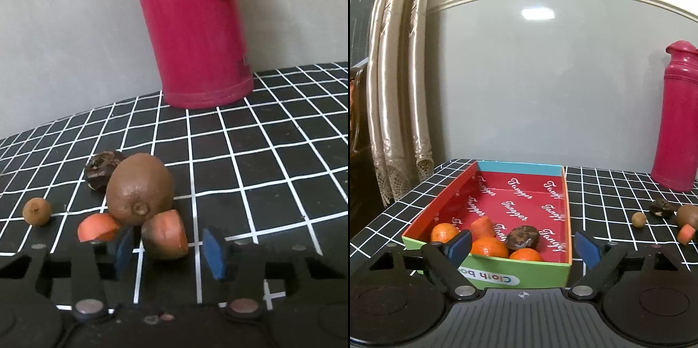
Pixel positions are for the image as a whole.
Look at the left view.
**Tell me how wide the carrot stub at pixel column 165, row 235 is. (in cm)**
2.6

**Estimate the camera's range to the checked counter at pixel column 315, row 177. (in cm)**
19.0

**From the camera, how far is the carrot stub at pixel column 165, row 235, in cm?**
14.9

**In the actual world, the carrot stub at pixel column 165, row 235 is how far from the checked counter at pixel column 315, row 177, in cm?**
13.2

